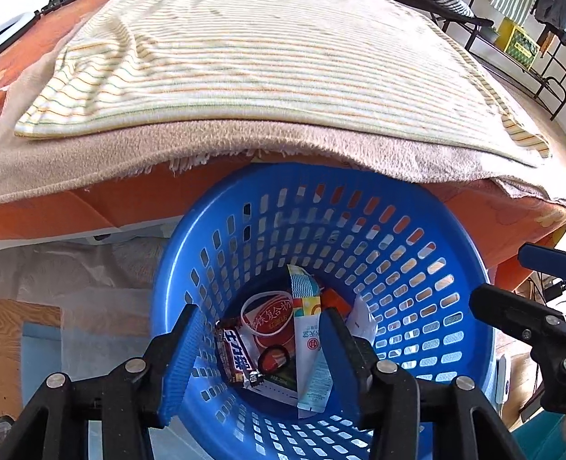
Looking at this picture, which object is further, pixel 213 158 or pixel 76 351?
pixel 76 351

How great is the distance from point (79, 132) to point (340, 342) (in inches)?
6.41

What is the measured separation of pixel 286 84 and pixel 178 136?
0.08 metres

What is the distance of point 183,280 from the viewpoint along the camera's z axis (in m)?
0.17

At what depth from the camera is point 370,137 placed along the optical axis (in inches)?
5.99

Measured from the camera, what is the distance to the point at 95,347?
1.045 ft

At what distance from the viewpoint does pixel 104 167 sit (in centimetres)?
12.2

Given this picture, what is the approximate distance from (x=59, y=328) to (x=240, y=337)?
0.993 ft

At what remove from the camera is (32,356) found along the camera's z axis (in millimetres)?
276

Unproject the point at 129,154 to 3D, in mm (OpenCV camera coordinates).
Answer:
(-77, -39, 123)

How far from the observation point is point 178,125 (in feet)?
0.42

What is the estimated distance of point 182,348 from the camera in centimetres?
8.4

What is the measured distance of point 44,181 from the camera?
0.379 ft

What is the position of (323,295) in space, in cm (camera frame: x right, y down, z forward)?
(5.5, 8.6, 36.4)

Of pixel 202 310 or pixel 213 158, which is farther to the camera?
pixel 202 310

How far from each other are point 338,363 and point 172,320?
10.0 cm

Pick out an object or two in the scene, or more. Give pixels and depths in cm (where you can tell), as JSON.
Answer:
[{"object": "beige towel", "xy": [167, 145], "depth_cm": 12.5}, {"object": "clothes rack", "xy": [544, 81]}, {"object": "blue perforated basket", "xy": [394, 249], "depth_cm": 27.4}, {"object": "round red-and-white lid", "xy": [269, 318], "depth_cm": 33.9}, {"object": "long white sachet", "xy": [310, 345], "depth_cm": 31.7}, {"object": "dark snack-bar wrapper", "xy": [237, 356], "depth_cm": 28.8}]

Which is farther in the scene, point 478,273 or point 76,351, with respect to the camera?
point 76,351
